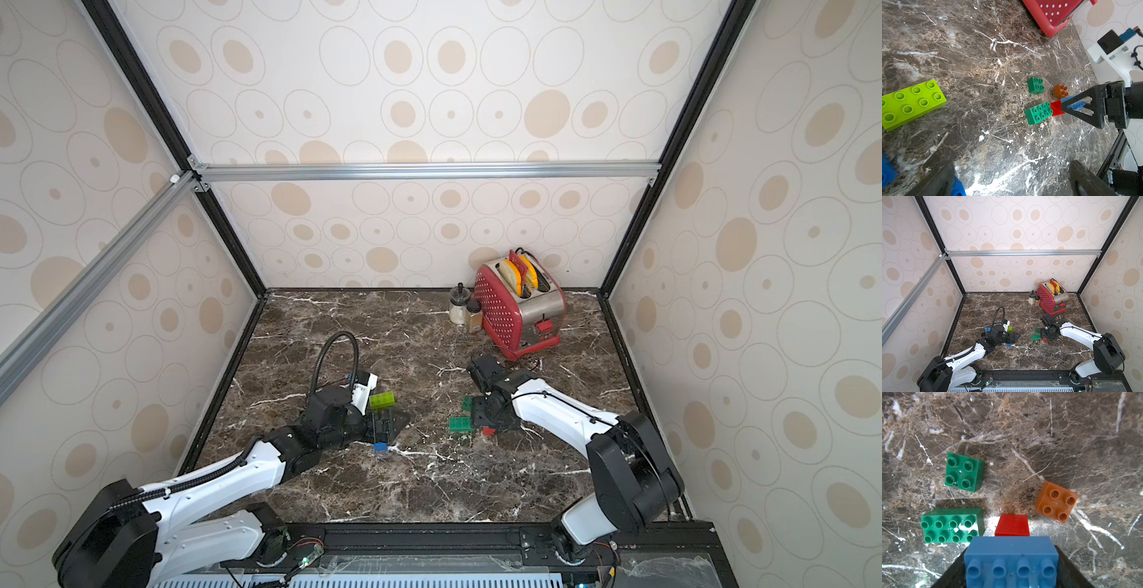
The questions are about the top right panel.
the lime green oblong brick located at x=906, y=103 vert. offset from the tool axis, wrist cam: Up: 24 mm.
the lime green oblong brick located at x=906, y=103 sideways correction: Left: 116 mm.
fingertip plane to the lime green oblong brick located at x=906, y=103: 55 mm.
